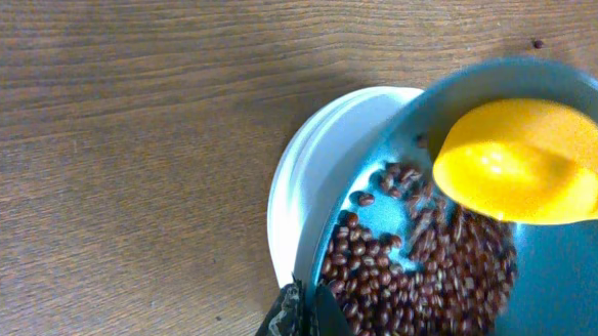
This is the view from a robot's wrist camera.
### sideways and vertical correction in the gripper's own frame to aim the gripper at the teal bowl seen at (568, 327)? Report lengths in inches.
5.1 inches right; 2.5 inches down

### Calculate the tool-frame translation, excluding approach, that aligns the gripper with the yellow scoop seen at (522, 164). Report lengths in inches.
3.3 inches right; 0.8 inches up

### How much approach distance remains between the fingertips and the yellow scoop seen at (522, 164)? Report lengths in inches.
about 2.0 inches

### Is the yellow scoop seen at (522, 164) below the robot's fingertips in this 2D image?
no

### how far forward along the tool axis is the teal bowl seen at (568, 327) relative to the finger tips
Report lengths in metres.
about 0.047 metres

